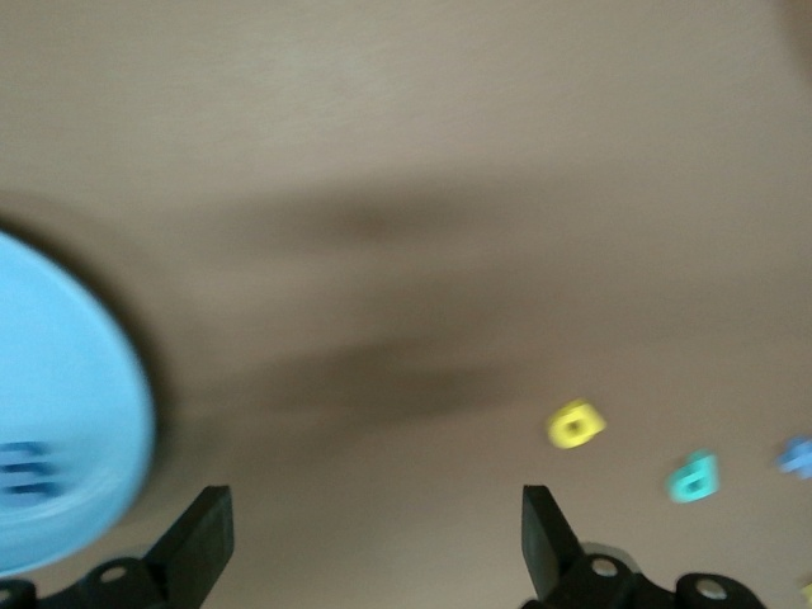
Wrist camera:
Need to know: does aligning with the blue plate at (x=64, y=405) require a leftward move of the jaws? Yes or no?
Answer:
yes
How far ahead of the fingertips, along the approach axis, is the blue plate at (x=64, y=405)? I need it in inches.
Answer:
3.6 inches
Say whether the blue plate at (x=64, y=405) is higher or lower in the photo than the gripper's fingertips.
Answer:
higher
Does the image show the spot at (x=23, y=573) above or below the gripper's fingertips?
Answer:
below
